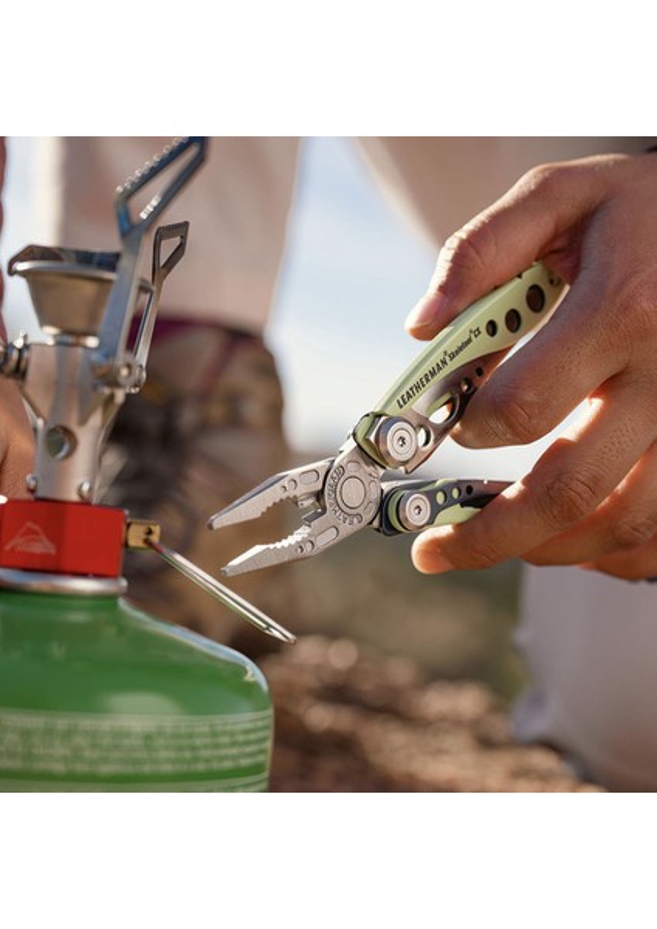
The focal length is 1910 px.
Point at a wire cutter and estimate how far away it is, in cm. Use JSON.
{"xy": [403, 437], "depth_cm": 53.9}
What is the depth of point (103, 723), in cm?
44.3
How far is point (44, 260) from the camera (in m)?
0.464
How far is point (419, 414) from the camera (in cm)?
55.1
